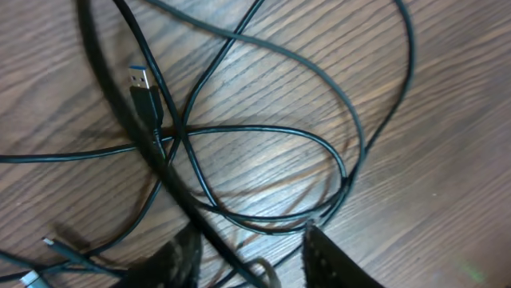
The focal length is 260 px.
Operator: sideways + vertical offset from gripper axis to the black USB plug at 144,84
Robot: 6.9 centimeters to the left, 3.5 centimeters up
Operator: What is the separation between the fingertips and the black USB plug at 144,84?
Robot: 11.9 centimeters
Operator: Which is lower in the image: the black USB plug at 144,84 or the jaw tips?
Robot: the jaw tips
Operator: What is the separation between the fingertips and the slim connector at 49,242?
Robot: 19.2 centimeters
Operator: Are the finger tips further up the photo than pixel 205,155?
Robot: no
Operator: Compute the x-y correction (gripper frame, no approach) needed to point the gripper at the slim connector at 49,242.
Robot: 15.8 centimeters to the left, 8.1 centimeters down
